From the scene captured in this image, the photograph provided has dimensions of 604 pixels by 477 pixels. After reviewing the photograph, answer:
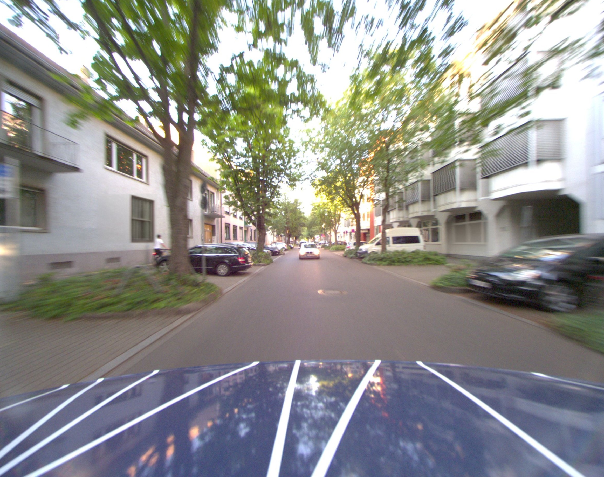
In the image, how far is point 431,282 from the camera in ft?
30.0

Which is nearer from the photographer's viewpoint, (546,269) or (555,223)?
(546,269)

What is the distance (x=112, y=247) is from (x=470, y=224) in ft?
68.2

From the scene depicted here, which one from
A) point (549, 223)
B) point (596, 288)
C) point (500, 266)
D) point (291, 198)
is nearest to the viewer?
point (596, 288)

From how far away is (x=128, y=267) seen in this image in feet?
39.7

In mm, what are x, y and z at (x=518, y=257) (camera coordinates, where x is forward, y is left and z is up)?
(6298, -5696, -498)

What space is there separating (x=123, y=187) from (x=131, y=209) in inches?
46.6

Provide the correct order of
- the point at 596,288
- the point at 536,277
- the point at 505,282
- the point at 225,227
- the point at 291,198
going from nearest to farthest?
1. the point at 596,288
2. the point at 536,277
3. the point at 505,282
4. the point at 225,227
5. the point at 291,198

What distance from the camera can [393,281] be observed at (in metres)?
9.53

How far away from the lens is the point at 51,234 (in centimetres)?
844

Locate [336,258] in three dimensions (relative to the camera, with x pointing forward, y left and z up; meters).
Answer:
(22.02, -3.17, -1.86)

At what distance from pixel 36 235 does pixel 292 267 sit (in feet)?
36.0

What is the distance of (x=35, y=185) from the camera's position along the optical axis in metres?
7.98

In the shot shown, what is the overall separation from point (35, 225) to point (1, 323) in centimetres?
587

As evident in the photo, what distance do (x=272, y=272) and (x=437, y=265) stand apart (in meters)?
9.15

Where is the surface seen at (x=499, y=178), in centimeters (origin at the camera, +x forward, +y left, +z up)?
(1176, -964, 291)

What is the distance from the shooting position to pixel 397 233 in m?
17.5

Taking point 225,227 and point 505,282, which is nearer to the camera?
point 505,282

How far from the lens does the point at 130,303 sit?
15.8 feet

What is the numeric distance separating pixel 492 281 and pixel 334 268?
8591 mm

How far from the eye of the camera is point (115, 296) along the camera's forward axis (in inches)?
203

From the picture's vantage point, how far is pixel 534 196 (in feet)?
36.1

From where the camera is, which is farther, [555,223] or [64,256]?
[555,223]
